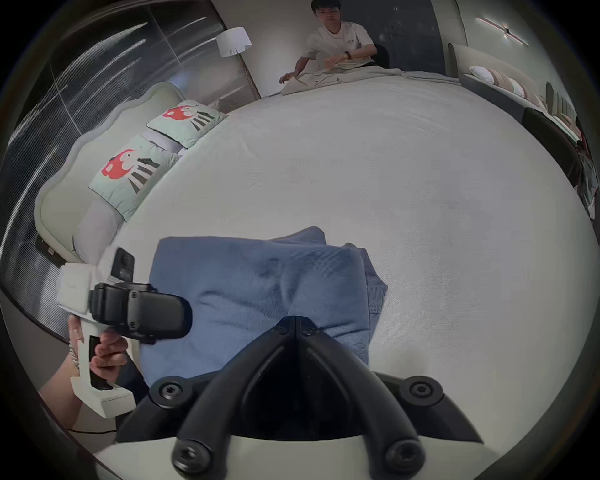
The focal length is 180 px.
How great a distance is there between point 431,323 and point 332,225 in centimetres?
12.1

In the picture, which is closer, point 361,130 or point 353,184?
point 353,184

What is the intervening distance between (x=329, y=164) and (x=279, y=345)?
22.2cm

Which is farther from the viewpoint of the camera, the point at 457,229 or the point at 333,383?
the point at 457,229

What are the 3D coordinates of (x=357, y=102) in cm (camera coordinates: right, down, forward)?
(15.2, -36.5, 36.7)

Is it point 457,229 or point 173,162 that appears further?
point 173,162

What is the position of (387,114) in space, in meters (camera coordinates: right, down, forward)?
(0.182, -0.263, 0.283)

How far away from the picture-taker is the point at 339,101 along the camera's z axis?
0.41m

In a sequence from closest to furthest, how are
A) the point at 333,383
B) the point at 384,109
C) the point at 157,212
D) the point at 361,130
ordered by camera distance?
the point at 333,383 → the point at 361,130 → the point at 384,109 → the point at 157,212

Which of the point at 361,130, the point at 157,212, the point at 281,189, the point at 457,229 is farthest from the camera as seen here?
the point at 157,212

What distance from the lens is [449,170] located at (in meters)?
0.16

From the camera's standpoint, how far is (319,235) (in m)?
0.17

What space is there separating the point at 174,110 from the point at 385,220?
4.421ft

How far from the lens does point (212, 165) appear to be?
15.75 inches

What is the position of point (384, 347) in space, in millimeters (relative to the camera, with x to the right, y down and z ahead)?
(58, 74, 99)

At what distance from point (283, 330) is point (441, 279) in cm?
12.1

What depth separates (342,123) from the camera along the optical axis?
0.985ft

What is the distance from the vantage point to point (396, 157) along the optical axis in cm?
19.6

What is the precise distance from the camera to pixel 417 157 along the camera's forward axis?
0.18 meters

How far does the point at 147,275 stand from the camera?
0.25 meters

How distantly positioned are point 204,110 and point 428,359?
141.7 cm

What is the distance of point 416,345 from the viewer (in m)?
0.09

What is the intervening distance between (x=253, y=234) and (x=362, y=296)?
13.3 cm
